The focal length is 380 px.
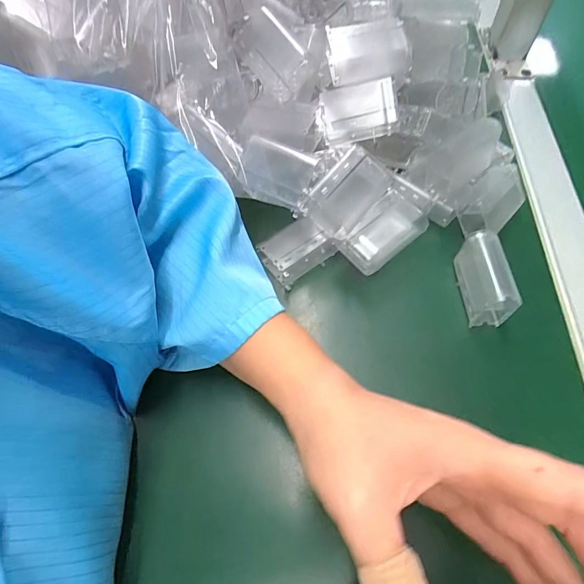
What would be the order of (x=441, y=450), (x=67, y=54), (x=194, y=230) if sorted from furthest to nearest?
(x=67, y=54) → (x=194, y=230) → (x=441, y=450)

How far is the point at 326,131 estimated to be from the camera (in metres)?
0.293

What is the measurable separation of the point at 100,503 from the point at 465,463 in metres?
0.175

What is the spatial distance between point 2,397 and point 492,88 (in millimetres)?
464

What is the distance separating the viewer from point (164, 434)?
26.1 centimetres

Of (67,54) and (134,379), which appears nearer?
(134,379)

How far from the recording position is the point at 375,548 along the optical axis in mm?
139

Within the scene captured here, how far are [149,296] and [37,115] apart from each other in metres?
0.099

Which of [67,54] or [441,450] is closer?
[441,450]

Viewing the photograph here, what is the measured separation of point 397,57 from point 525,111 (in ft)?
0.666

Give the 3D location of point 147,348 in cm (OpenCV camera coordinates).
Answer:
(-8.0, 3.1, 21.1)

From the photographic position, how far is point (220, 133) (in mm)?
277

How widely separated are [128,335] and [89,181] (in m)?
0.076

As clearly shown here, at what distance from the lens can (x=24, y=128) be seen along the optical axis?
0.168 metres

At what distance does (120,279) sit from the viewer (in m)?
0.192

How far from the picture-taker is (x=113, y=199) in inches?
7.16

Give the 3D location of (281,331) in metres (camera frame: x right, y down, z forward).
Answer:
(-0.006, 0.022, 0.208)

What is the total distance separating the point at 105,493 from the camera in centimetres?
19.8

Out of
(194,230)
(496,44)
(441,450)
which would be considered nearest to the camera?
(441,450)

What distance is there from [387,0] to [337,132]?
0.334ft

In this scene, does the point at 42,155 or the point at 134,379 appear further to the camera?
the point at 134,379

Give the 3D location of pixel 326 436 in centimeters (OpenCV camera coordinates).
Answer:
(1.5, 6.4, 16.7)

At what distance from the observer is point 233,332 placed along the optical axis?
0.211 m
